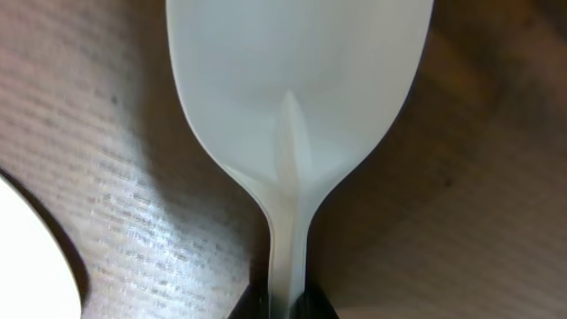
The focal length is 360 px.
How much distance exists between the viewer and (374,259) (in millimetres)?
89

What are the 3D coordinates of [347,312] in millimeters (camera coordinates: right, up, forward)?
(18, -43, 99)

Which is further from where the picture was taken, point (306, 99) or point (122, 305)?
point (122, 305)

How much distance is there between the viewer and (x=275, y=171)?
7.5 cm

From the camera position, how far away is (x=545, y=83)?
6.8 cm

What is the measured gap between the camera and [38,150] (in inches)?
2.93

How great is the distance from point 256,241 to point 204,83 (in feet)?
0.13

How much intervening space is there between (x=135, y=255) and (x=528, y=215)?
3.71 inches

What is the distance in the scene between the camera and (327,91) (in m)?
0.07

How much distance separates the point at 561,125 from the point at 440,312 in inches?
2.26

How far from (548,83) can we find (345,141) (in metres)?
0.04

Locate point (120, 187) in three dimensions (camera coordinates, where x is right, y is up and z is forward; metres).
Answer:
(-0.036, -0.006, 0.079)

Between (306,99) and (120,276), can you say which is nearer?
(306,99)

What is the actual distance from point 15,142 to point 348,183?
7.0cm

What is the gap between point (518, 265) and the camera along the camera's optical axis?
0.296ft

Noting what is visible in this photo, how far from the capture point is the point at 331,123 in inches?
2.77

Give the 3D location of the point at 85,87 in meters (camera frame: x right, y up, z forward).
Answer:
(-0.038, 0.014, 0.068)

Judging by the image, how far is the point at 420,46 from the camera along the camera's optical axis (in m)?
0.07

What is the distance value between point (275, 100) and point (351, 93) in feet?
0.05

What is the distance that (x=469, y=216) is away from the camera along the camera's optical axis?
0.08 m

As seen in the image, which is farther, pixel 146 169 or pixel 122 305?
pixel 122 305
